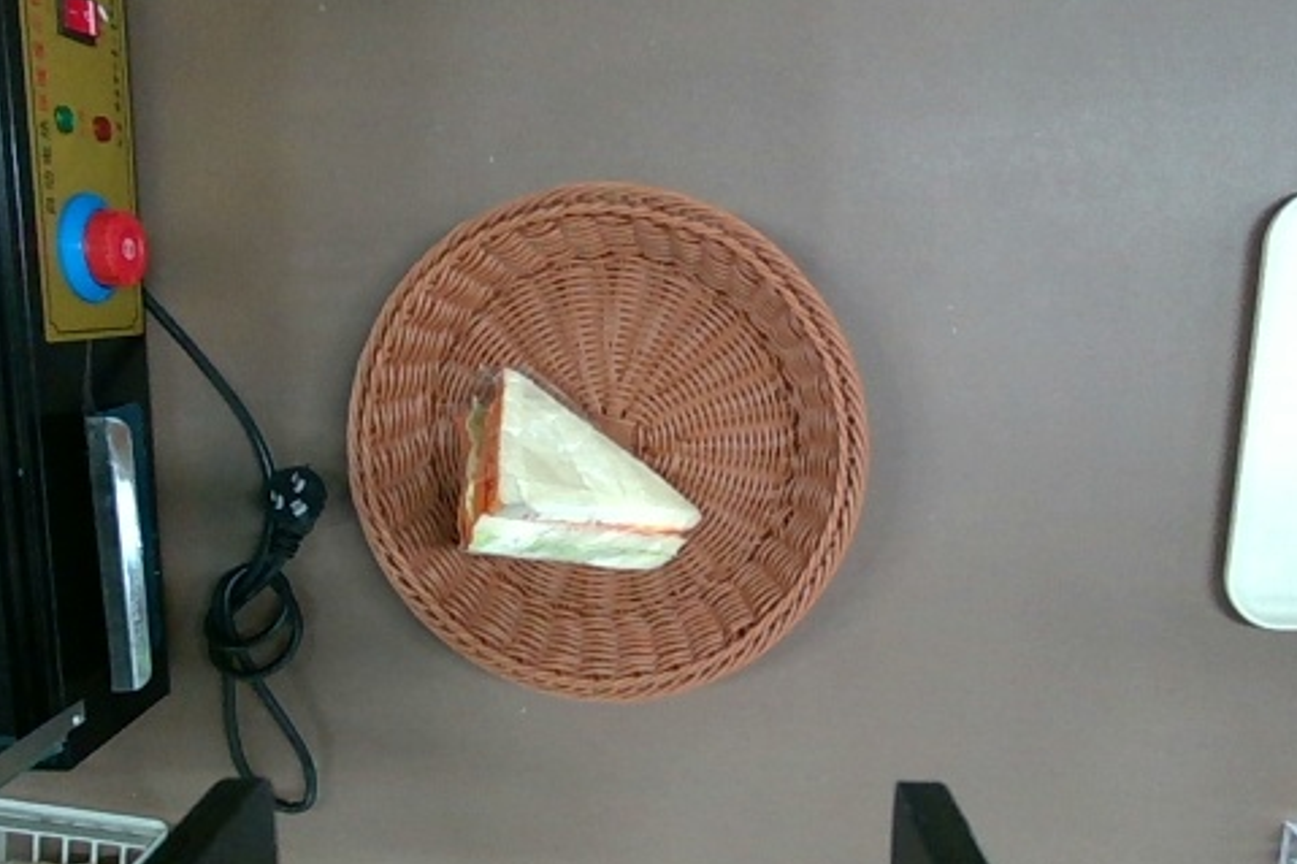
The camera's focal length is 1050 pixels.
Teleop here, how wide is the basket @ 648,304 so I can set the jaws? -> 29.1cm
